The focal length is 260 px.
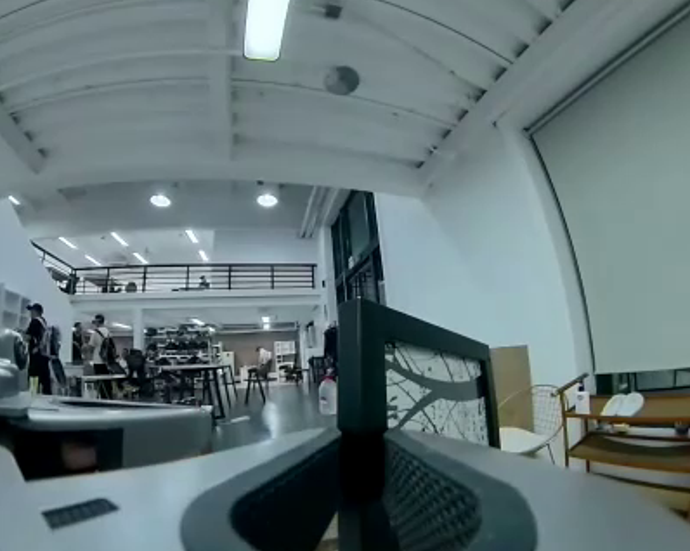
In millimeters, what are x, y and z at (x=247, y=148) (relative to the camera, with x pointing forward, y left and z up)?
(2153, 870, 1133)

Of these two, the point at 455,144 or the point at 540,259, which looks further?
the point at 455,144

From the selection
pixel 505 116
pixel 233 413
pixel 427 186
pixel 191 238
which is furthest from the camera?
pixel 191 238

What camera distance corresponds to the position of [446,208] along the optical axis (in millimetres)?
2450

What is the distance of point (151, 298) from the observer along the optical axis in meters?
4.691

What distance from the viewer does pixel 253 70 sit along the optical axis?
1.504 metres

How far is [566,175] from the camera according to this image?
143.0cm

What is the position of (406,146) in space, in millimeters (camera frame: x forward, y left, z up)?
(2432, -597, 1295)

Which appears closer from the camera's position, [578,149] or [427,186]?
[578,149]

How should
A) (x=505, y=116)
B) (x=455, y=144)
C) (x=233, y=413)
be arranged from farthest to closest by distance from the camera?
(x=233, y=413) > (x=455, y=144) > (x=505, y=116)

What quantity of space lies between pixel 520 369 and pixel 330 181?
2.299 meters

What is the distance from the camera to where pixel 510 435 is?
125.5 centimetres

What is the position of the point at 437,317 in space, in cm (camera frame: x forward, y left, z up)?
(255.1, -95.3, -43.2)

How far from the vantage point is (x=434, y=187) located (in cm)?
263.8

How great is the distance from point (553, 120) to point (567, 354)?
1.692 m

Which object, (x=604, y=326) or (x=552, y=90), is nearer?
(x=604, y=326)

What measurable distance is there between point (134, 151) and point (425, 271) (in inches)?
120.33

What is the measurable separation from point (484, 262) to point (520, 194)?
0.606 meters

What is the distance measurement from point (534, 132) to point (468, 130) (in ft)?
1.813

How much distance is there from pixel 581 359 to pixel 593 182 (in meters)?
1.141

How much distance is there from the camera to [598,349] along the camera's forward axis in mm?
1167

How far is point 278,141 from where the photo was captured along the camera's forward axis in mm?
2212

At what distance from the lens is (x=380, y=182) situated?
100.73 inches
